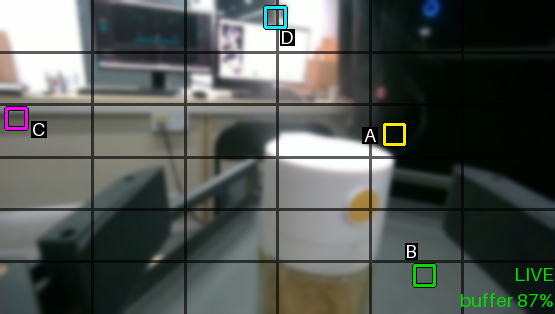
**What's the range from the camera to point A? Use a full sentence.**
Point A is at a depth of 1.56 m.

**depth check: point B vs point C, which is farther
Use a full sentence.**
Of point B and point C, the one sitting further away is point C.

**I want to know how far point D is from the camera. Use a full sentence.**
Judging by eye, point D is 3.55 m from the camera.

